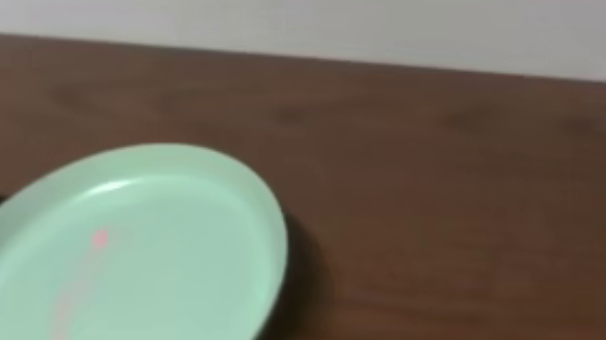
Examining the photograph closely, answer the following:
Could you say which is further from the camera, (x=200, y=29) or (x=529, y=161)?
(x=200, y=29)

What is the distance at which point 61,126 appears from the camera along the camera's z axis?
54.7 centimetres

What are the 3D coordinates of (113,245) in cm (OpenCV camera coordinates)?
(-10.3, 4.1, 38.9)

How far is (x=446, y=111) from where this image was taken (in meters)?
0.57

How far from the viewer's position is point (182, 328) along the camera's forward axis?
34.0 centimetres

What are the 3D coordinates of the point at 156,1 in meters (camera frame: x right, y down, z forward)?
(-0.135, -0.157, 0.642)

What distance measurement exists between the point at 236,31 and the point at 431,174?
0.824 ft

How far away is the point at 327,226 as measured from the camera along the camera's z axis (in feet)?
1.46

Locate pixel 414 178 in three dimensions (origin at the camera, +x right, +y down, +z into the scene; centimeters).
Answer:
(7.7, 0.5, 48.8)

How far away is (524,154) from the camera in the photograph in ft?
1.68

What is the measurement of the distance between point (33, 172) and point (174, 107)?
12.6 centimetres

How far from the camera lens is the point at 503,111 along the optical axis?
566 mm

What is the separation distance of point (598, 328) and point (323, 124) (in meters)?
0.25

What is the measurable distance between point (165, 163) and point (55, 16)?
13.14 inches

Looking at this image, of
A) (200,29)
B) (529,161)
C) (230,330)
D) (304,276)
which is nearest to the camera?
(230,330)

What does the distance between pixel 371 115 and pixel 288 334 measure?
0.24 meters

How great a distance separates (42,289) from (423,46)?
15.30 inches

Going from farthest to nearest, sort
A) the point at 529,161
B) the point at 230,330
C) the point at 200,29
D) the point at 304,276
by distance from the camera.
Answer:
the point at 200,29
the point at 529,161
the point at 304,276
the point at 230,330

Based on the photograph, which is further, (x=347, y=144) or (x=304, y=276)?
(x=347, y=144)

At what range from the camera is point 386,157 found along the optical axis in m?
0.51

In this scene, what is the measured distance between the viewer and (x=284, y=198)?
1.541ft

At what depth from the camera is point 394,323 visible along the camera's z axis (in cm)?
37.7

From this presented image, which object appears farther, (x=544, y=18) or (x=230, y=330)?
(x=544, y=18)
